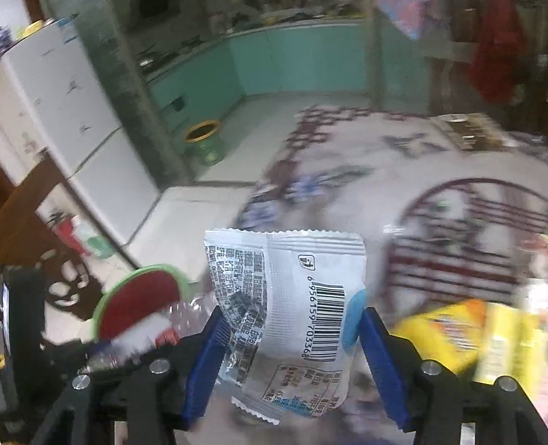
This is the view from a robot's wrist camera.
1. Checking: how far is the white snack wrapper located at (288,306) from my camera right now? I need it in centimetres.
11.1 cm.
